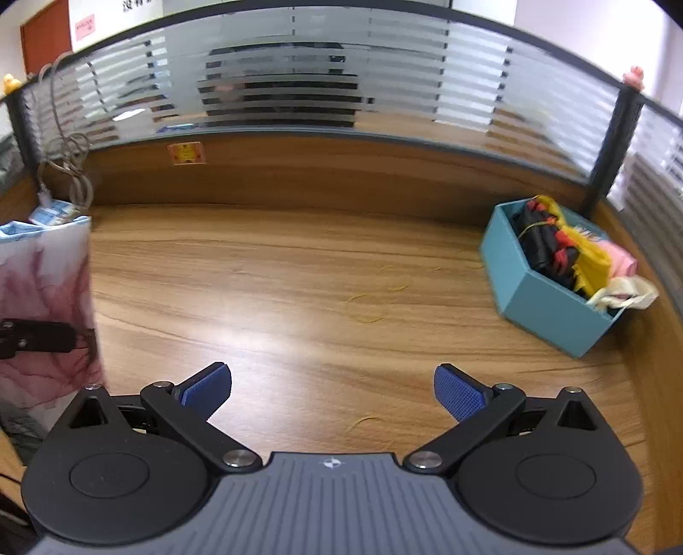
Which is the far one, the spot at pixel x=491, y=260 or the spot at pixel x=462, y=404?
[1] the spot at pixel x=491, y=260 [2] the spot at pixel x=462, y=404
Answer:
1
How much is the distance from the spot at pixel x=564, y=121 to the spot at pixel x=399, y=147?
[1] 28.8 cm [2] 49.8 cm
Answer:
1
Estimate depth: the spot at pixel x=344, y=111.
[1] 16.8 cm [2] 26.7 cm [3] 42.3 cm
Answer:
3
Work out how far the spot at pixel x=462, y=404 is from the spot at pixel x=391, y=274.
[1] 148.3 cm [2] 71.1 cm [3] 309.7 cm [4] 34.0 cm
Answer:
4
